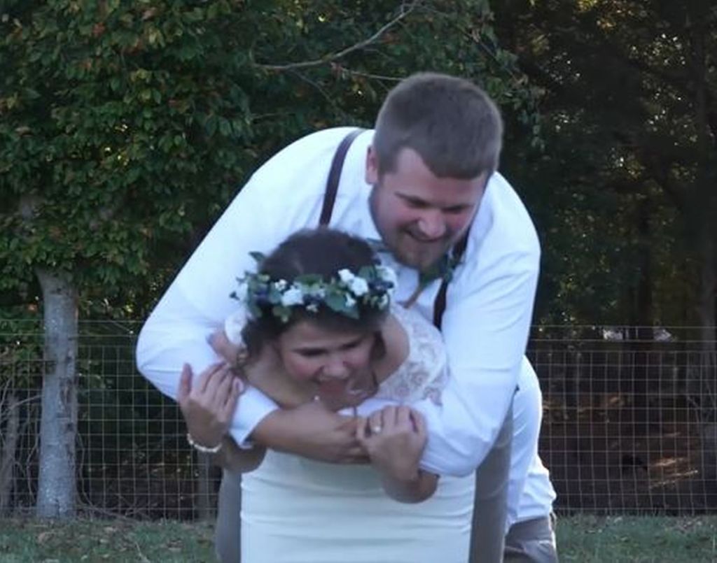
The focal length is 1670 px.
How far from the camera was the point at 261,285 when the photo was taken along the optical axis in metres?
3.13

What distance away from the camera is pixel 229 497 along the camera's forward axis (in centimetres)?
375

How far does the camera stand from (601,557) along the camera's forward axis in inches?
334

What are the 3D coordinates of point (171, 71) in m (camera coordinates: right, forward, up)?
(-1.27, 11.35, 1.43)

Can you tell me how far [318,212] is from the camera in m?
3.39

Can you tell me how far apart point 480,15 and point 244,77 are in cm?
183

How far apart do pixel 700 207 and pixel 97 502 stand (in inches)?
266

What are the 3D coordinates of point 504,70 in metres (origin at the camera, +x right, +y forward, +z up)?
(1.09, 12.47, 1.57)

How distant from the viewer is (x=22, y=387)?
11.8 m

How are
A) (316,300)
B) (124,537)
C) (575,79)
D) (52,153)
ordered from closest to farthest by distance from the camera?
(316,300) → (124,537) → (52,153) → (575,79)

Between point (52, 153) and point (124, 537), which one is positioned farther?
point (52, 153)

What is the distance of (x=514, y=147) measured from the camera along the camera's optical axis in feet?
49.2

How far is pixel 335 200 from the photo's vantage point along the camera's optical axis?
11.1 ft

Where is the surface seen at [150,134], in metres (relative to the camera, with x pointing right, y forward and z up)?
(-1.41, 11.35, 1.00)

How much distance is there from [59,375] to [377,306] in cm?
897

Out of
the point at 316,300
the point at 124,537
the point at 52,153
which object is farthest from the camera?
the point at 52,153

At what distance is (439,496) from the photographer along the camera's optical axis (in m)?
3.37

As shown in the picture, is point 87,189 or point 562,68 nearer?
point 87,189

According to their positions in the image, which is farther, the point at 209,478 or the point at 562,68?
the point at 562,68

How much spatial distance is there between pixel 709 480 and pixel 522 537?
32.6 feet

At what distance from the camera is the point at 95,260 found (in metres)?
11.8

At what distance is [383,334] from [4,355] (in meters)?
8.83

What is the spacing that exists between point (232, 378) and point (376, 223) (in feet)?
1.38
